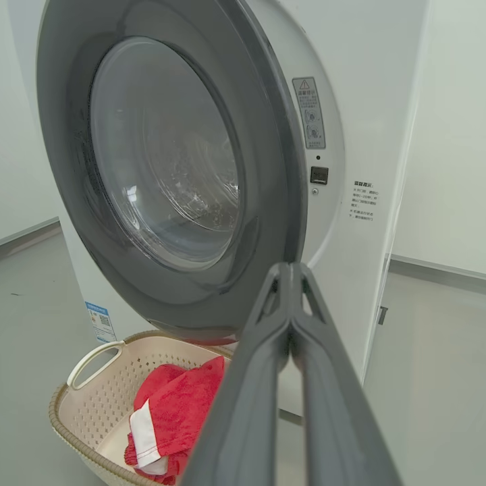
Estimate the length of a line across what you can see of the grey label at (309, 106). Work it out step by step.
Actual size: about 7.6 cm
Edge pixels: (303, 78), (318, 148)
Size in pixels = sqrt((318 - 303)^2 + (148 - 78)^2) = 72 px
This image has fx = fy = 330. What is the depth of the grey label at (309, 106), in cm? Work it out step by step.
Depth = focal length * actual size / size in pixels = 330 * 7.6 / 72 = 34.8 cm
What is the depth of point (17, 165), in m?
1.058
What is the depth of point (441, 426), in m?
0.607
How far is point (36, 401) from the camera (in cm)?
63.2
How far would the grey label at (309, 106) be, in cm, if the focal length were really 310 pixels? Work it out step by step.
Depth = focal length * actual size / size in pixels = 310 * 7.6 / 72 = 32.7 cm
